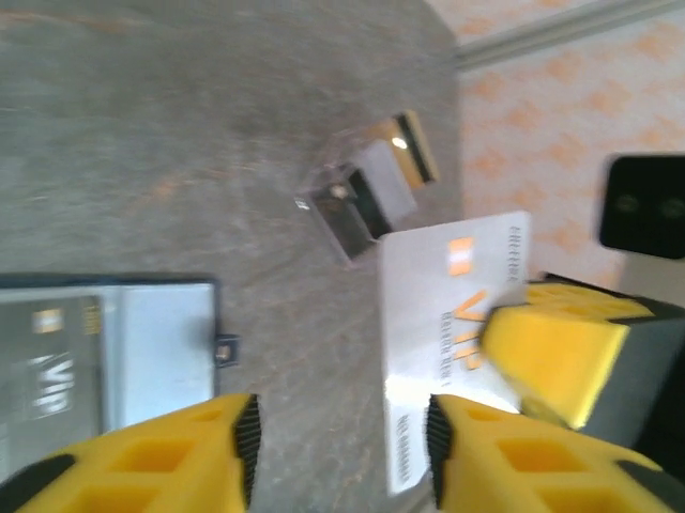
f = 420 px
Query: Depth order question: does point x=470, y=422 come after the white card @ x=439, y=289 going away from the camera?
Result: no
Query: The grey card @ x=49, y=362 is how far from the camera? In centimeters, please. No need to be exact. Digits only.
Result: 21
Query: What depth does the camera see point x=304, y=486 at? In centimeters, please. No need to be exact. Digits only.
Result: 38
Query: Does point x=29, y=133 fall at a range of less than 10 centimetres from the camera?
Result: no
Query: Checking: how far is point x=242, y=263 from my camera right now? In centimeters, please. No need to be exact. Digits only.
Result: 33
